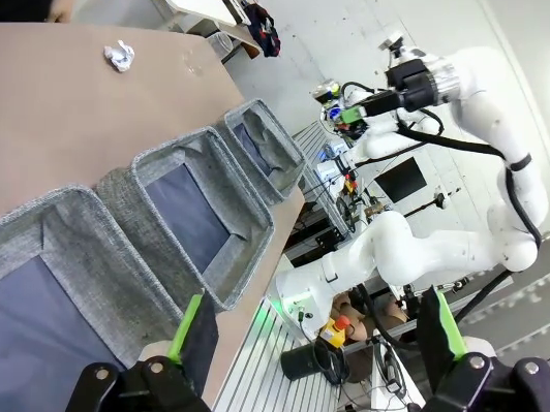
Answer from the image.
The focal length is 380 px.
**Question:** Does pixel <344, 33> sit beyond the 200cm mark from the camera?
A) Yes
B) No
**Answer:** A

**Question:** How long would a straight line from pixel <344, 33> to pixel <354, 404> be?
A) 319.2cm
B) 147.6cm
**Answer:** A

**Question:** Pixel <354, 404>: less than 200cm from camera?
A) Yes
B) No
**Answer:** A

